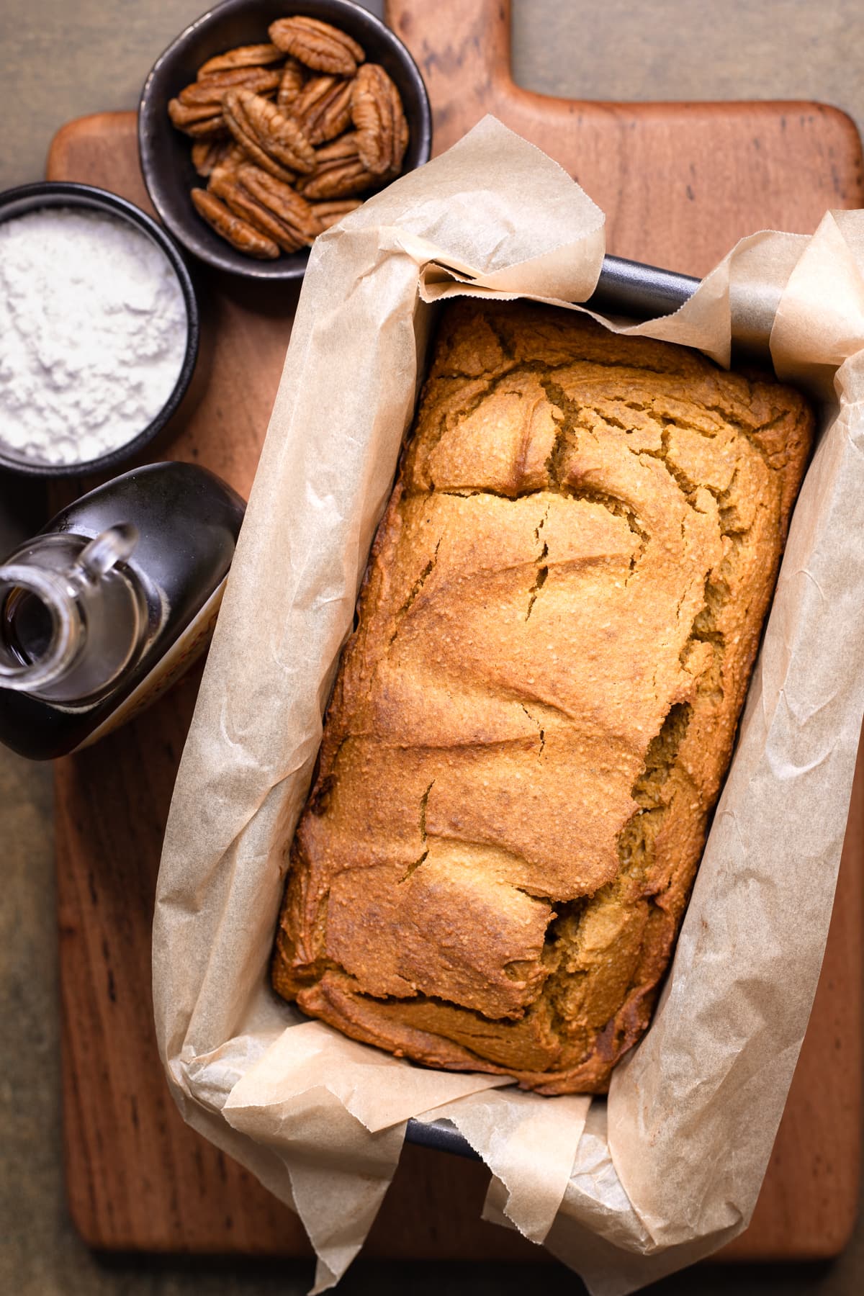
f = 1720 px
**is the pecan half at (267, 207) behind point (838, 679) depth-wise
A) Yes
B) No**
A) Yes

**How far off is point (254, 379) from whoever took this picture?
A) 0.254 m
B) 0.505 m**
B) 0.505 m

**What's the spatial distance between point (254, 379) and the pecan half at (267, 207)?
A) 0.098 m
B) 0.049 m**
B) 0.049 m

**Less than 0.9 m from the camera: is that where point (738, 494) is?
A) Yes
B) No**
A) Yes

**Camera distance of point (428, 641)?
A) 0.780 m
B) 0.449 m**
B) 0.449 m

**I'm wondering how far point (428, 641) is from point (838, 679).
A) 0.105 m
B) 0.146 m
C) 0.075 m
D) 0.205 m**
A) 0.105 m

